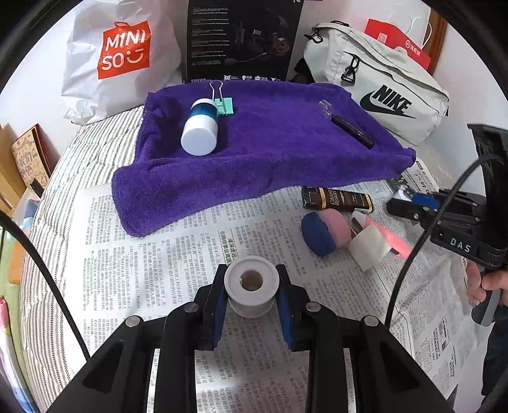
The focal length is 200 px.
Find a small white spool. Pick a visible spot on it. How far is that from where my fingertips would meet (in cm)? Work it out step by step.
Where the fingertips would meet: pixel (250, 271), depth: about 13.1 cm
Small white spool: pixel (251, 280), depth: about 10.4 cm
Forward = object depth - fingertip depth = 10.4 - 13.1 = -2.7 cm
Right of the fingertips: about 0.0 cm
Down from the fingertips: about -0.2 cm
Total distance = sqrt(forward^2 + right^2 + down^2) = sqrt((-2.7)^2 + 0.0^2 + (-0.2)^2) = 2.7 cm
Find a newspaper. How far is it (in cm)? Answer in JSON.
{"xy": [119, 275], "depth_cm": 11.9}
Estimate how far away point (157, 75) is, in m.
0.229
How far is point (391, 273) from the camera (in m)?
0.142
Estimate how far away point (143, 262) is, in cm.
12.9
